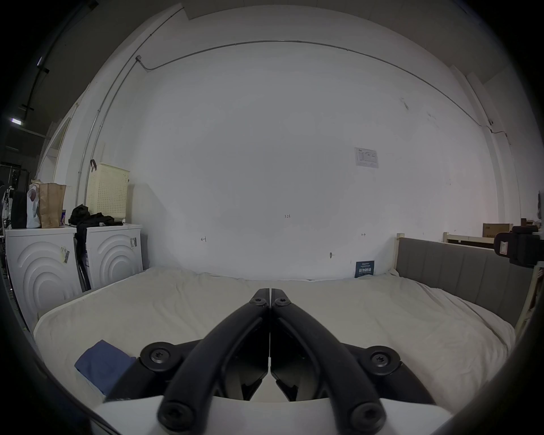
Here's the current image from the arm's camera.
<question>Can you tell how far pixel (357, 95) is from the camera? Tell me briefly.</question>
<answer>Maybe 112.2 cm.</answer>
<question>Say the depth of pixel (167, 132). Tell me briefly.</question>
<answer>Maybe 121.3 cm.</answer>
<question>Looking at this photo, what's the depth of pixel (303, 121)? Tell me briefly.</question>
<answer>Looks like 115.4 cm.</answer>
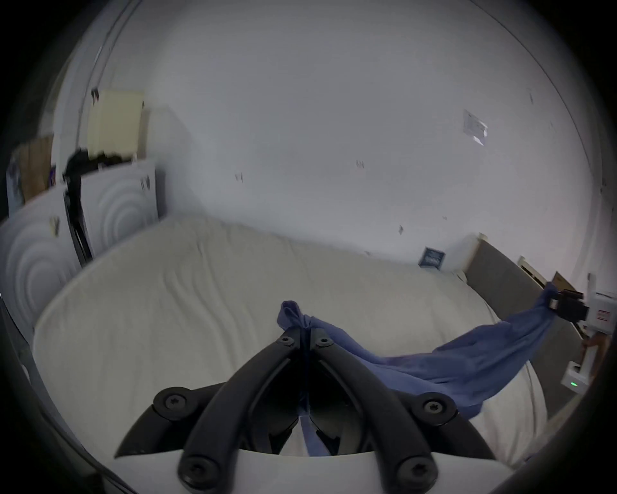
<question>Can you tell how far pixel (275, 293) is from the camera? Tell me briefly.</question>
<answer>Maybe 57.7 cm.</answer>
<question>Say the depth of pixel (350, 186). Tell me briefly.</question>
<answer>Maybe 91.5 cm.</answer>
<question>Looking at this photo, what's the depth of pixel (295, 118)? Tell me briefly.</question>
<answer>Looks like 78.5 cm.</answer>
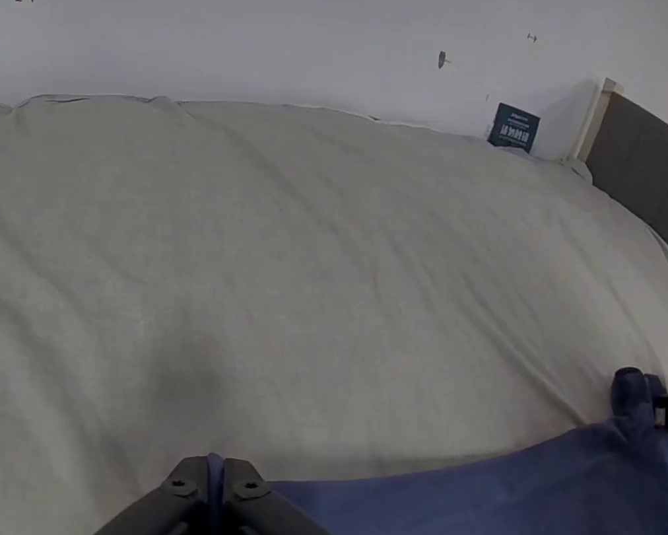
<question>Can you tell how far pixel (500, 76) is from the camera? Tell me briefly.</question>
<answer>Maybe 91.2 cm.</answer>
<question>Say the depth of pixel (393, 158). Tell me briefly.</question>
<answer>Maybe 63.6 cm.</answer>
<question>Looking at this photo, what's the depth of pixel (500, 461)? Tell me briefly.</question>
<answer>Looks like 23.4 cm.</answer>
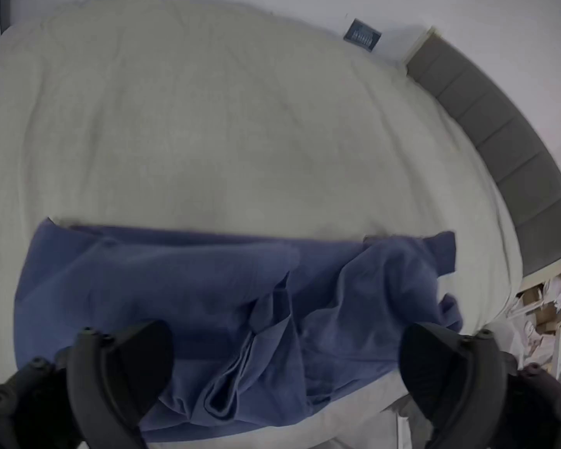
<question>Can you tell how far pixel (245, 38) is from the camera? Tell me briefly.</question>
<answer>Maybe 35.7 cm.</answer>
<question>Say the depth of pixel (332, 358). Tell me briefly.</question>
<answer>Maybe 16.0 cm.</answer>
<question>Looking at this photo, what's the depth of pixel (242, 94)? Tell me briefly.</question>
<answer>Looks like 26.4 cm.</answer>
